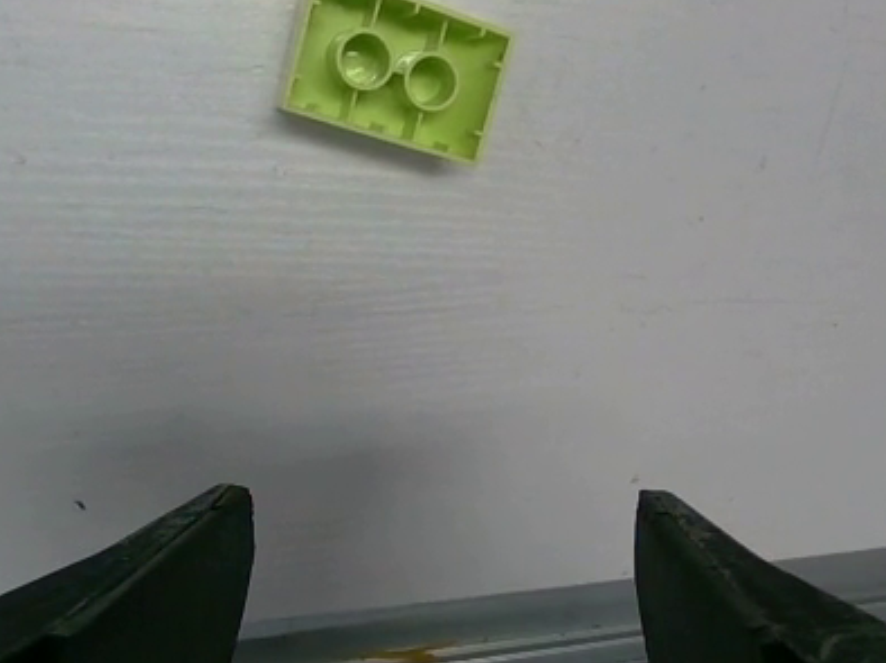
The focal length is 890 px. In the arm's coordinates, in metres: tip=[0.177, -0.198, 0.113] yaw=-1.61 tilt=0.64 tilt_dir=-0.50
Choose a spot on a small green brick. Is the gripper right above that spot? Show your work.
Small green brick: pixel (394, 68)
Spot straight below the gripper: (338, 360)
Gap right in the image ≈ 0.013 m
Gap up in the image ≈ 0.074 m
Image right, in the arm's axes = (cos(yaw), sin(yaw)) = (cos(-1.61), sin(-1.61)) = (-0.039, -0.999)
Image up, in the arm's axes = (-sin(yaw), cos(yaw)) = (0.999, -0.039)
Move = gap right × image right + gap up × image up = 0.013 × (-0.039, -0.999) + 0.074 × (0.999, -0.039) = (0.073, -0.016) m
Target = tip + move = (0.177, -0.198) + (0.073, -0.016) = (0.250, -0.214) m
Length of the move = √(0.073² + (-0.016)²) = 0.075 m
Lined up (within 0.02 m)? 0.075 ≥ 0.02, so no
